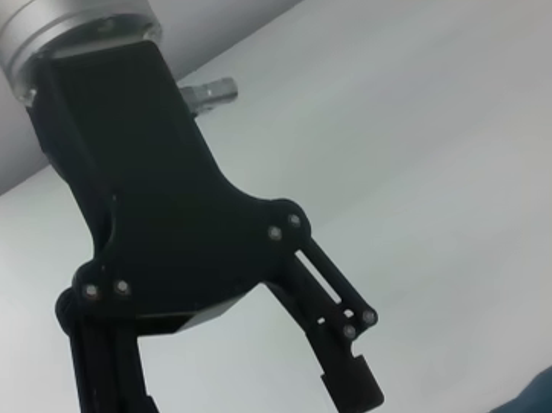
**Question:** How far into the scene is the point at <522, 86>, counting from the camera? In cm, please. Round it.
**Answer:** 58cm from the camera.

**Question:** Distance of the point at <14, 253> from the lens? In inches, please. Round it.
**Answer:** Looks like 28in.

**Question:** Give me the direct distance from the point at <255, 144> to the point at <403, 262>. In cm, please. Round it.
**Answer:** I get 21cm.

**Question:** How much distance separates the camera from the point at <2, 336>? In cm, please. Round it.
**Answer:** Its depth is about 63cm.

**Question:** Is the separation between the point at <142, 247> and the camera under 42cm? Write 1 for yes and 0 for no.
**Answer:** 1

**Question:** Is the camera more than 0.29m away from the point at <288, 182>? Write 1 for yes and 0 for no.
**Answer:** 1

